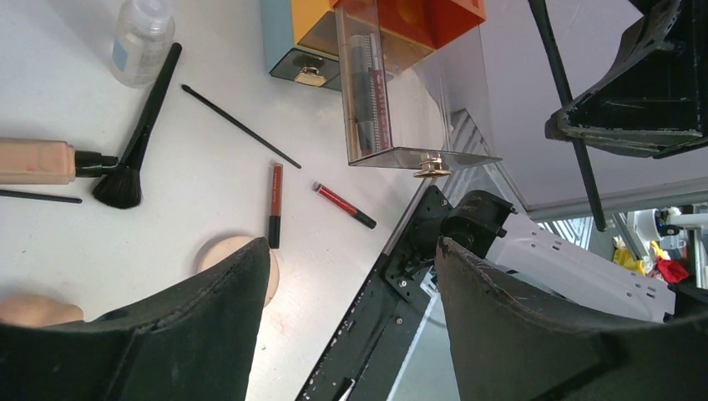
How far must you still advance to be level with the brush near [116, 192] (inches)? Digits only.
5
